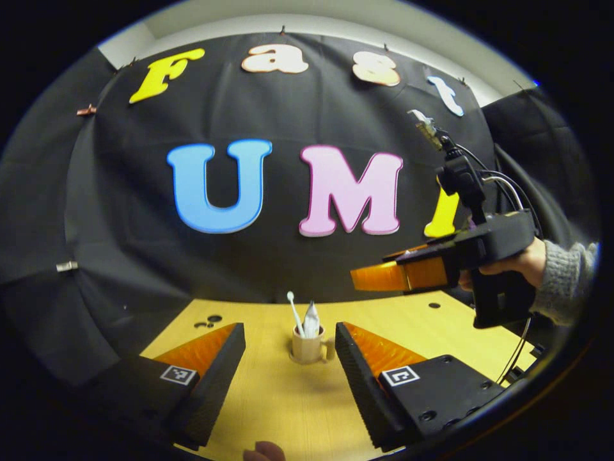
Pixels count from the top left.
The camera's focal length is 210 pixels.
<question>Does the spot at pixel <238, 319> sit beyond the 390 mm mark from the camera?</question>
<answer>yes</answer>
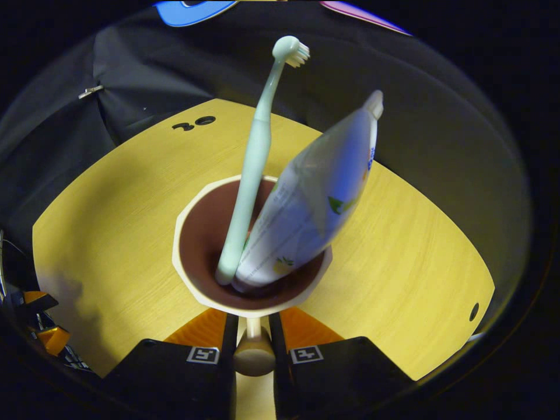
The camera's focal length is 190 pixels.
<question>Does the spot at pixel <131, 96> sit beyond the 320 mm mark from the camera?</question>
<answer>yes</answer>
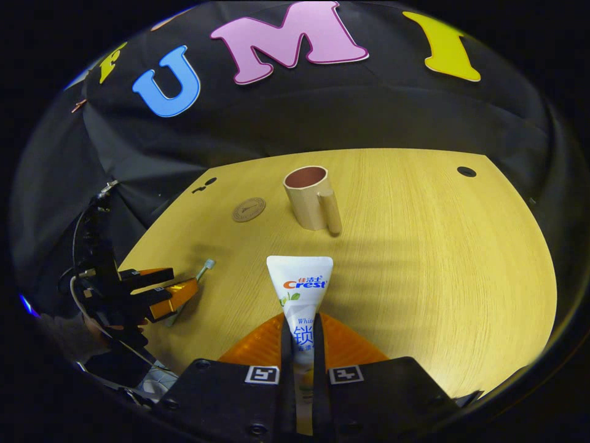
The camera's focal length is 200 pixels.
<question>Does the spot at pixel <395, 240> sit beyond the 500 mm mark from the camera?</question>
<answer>no</answer>
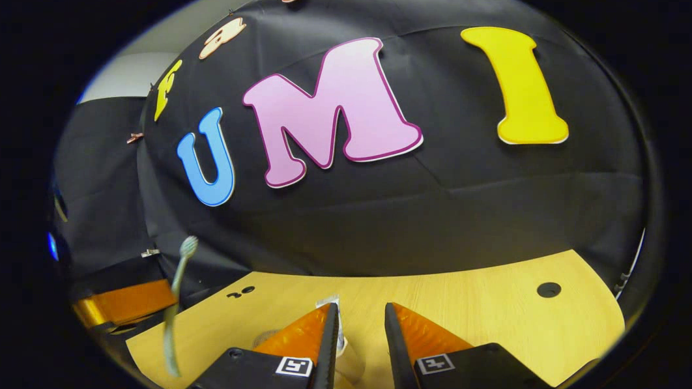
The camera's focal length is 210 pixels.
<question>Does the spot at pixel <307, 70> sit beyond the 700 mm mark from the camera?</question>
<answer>no</answer>
